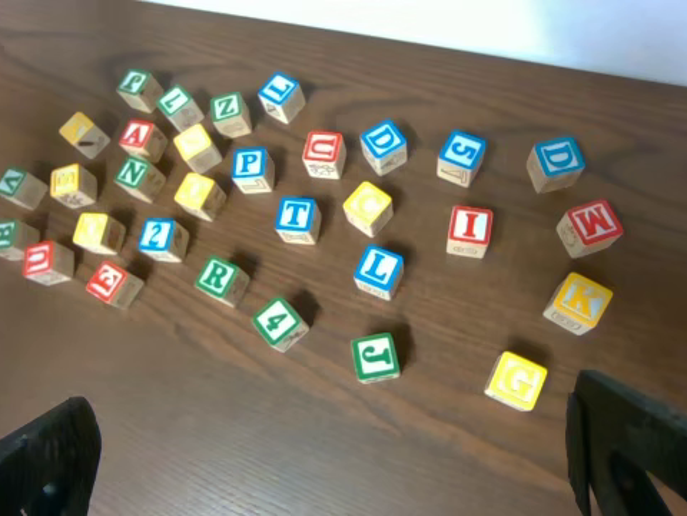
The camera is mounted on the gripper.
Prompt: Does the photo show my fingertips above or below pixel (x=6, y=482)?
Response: above

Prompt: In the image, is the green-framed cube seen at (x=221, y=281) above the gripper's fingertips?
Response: yes

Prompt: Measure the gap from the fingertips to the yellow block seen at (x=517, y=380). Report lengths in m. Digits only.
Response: 0.259

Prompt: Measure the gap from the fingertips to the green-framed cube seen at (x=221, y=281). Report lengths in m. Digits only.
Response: 0.298

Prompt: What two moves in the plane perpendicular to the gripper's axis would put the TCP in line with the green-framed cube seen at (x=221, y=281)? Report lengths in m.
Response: 0.083 to the left / 0.107 down

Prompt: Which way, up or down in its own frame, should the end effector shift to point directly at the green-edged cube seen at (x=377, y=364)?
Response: down

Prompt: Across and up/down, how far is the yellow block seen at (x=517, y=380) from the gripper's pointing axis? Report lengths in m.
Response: 0.132 to the right / 0.135 down

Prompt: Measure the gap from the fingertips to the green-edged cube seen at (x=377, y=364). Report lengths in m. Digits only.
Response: 0.247

